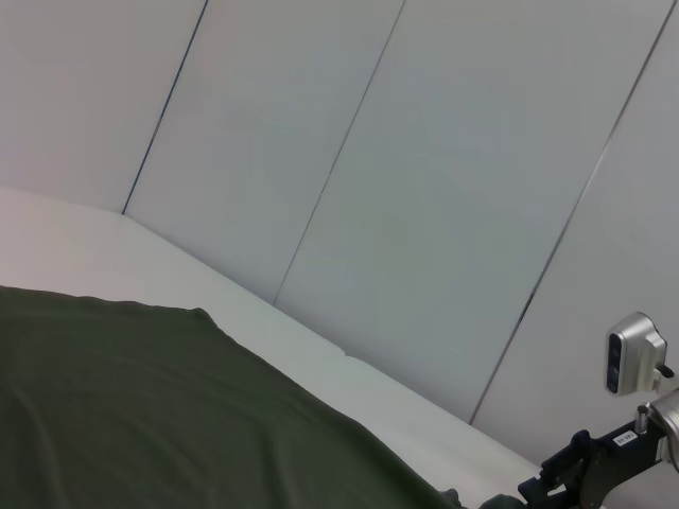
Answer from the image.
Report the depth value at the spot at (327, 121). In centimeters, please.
110.9 cm
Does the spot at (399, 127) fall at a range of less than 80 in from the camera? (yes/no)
Yes
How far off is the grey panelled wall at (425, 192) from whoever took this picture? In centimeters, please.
101.4 cm
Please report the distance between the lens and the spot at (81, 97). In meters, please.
1.093 m
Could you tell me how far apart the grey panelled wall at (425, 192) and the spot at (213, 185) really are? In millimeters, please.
411 mm
